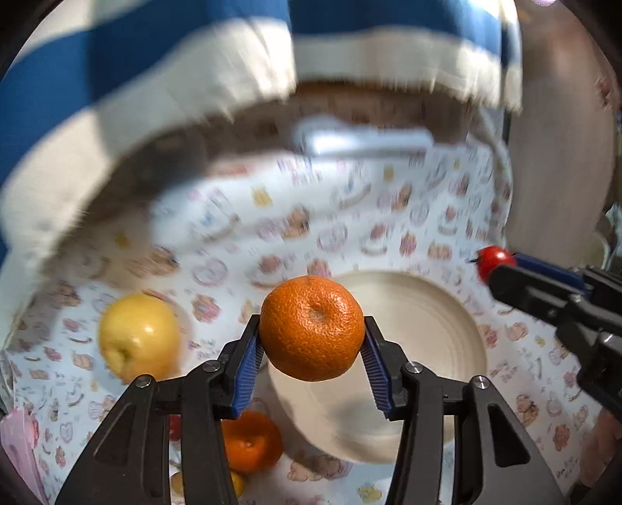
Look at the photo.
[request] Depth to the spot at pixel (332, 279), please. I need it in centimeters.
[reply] 25.2
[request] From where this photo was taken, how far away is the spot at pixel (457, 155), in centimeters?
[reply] 25.5
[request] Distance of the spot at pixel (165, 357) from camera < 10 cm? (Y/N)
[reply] N.
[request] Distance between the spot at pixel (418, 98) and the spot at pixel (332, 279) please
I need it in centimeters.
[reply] 28.3
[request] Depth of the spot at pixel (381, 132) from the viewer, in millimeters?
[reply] 203
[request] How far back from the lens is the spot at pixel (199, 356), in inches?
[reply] 8.5
